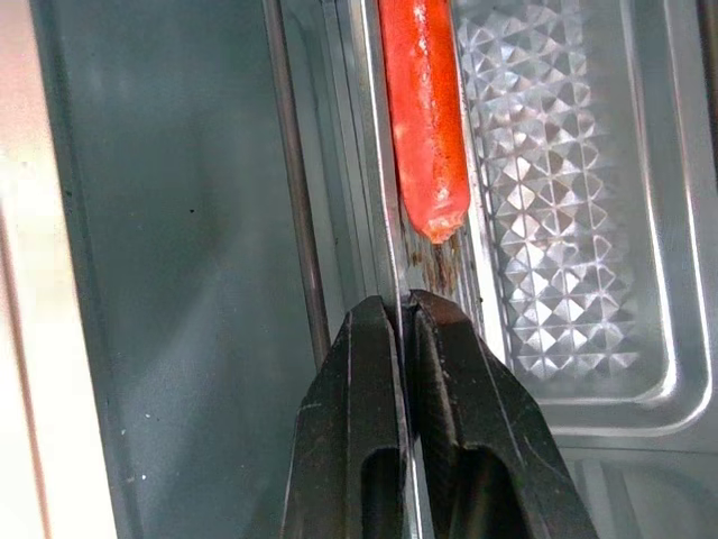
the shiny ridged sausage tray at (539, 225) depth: 22.3 cm
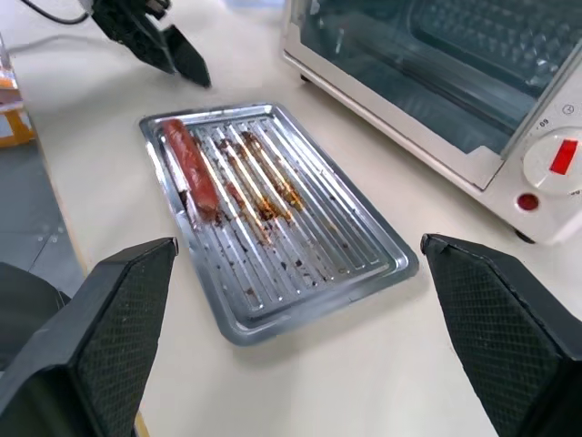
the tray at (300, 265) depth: 25.1 cm
